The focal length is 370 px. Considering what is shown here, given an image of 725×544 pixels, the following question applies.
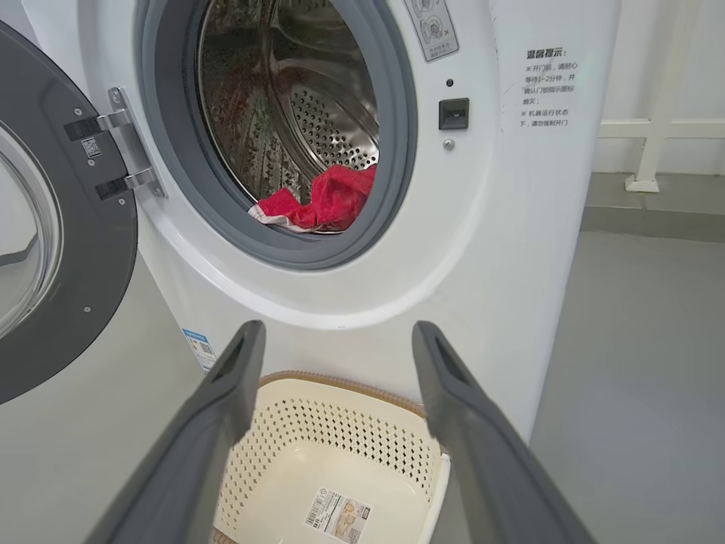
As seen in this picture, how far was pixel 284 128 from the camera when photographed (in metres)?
0.69

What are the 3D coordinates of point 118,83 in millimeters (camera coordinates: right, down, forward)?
(-294, -228, 414)

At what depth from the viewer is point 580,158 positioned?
0.26 meters

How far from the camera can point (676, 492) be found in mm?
462

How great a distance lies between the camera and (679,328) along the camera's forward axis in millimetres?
673

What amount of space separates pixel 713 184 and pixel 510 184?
97.9 centimetres

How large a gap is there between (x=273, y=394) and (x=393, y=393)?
17.3 centimetres

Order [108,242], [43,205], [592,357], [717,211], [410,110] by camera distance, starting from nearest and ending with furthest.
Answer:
[410,110], [43,205], [108,242], [592,357], [717,211]

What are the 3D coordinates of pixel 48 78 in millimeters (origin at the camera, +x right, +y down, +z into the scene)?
(-340, -211, 360)

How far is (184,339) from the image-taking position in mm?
826

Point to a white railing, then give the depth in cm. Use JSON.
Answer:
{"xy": [675, 129], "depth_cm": 87.7}

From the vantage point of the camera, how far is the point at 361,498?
49.1 centimetres

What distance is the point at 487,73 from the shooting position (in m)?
0.26

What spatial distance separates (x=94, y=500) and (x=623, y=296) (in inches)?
39.38

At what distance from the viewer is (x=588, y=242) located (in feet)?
3.02

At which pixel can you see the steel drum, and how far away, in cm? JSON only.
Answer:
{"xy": [327, 127], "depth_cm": 70.2}

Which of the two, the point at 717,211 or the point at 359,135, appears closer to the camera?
the point at 359,135

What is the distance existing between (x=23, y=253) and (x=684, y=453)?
2.786 feet

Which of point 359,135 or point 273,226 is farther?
point 359,135
